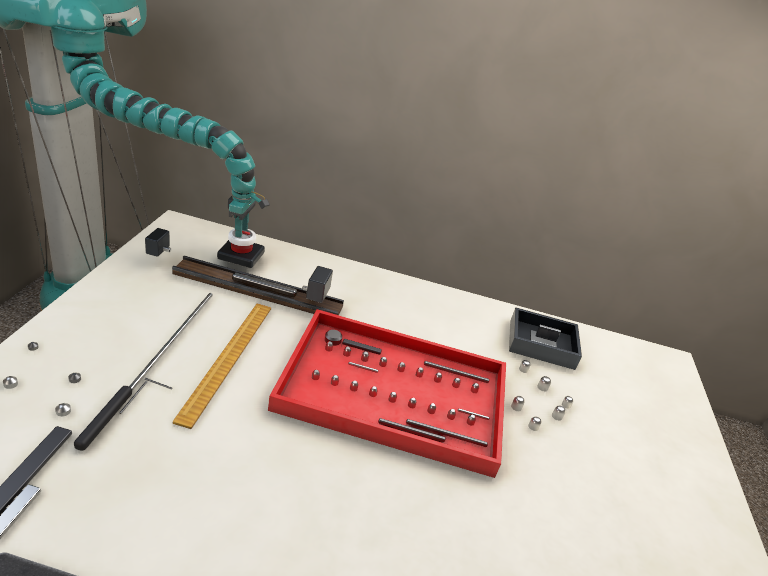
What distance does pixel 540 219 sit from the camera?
269.3 cm

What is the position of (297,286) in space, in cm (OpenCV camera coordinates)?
(-29.3, -0.5, 198.3)

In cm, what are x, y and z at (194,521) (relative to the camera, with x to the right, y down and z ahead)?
(-39.6, 48.7, 122.4)

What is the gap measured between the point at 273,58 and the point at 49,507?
200.3 centimetres

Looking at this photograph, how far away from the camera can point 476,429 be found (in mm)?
1569

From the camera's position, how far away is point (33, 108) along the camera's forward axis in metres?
2.134

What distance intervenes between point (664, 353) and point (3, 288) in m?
2.828

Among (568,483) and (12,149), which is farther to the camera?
(12,149)

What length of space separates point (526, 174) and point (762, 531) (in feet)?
5.919

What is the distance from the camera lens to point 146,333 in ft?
5.444

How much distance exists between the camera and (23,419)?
135.0 centimetres

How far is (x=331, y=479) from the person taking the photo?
4.502 feet

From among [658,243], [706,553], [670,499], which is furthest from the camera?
[658,243]

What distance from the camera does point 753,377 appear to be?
2.892m

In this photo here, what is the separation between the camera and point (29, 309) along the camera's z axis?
2.732m

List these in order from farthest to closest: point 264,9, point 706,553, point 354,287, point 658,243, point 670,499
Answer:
point 658,243, point 264,9, point 354,287, point 670,499, point 706,553

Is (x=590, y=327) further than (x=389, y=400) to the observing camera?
Yes

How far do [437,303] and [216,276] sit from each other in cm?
75.4

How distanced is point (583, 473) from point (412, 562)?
555 mm

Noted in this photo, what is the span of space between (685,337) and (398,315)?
1688 millimetres

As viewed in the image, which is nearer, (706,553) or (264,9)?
(706,553)

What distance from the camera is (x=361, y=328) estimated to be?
1.795 meters

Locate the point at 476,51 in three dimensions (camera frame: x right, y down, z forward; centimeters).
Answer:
(37.5, -95.9, 237.6)
